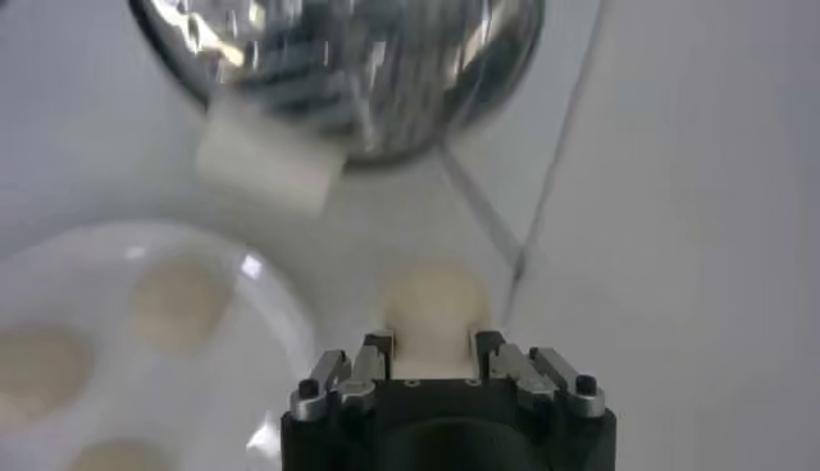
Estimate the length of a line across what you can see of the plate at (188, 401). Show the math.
Actual size ≈ 21.0 cm
Edge pixels: (158, 223), (158, 446)
Size in pixels = 446 − 223 = 223 px
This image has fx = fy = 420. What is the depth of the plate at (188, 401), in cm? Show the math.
Distance = focal length × actual size ÷ size in pixels = 420 × 21.0 ÷ 223 = 39.6 cm
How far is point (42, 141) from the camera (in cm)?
37.0
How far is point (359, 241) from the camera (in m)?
0.487
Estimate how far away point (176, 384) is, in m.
0.401
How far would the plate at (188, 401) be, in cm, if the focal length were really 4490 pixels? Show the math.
Distance = focal length × actual size ÷ size in pixels = 4490 × 21.0 ÷ 223 = 422.8 cm
